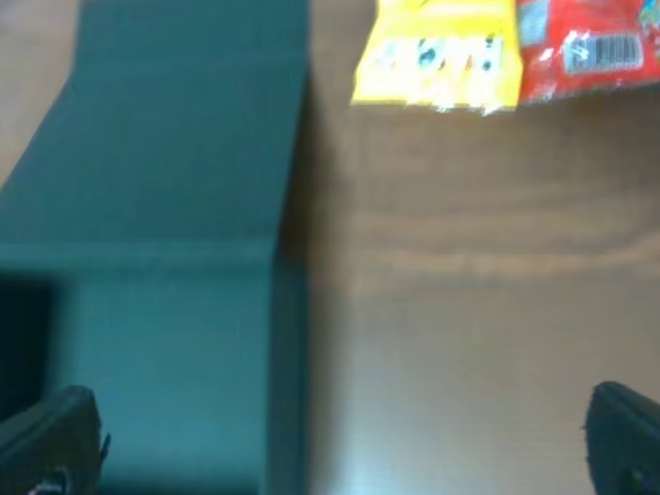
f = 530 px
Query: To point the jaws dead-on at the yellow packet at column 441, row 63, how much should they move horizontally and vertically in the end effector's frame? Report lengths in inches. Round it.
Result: It's 3 inches right and 1 inch up in the gripper's frame.
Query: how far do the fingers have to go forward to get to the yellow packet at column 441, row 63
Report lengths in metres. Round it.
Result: 0.30 metres forward.
